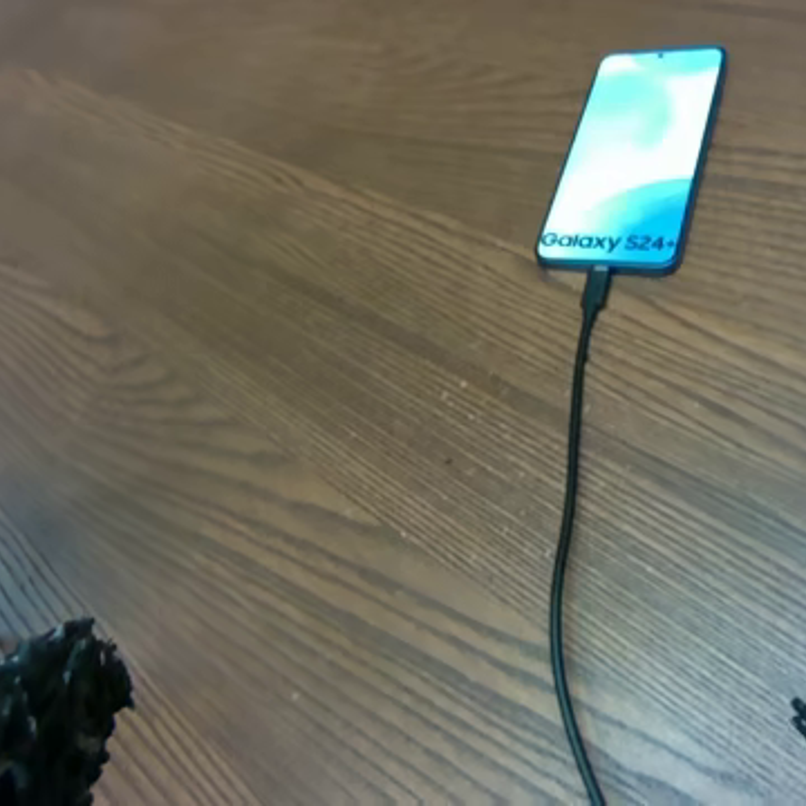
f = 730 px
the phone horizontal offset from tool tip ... right: 72 millimeters
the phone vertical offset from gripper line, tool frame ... up: 3 millimeters
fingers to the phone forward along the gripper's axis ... 312 millimeters
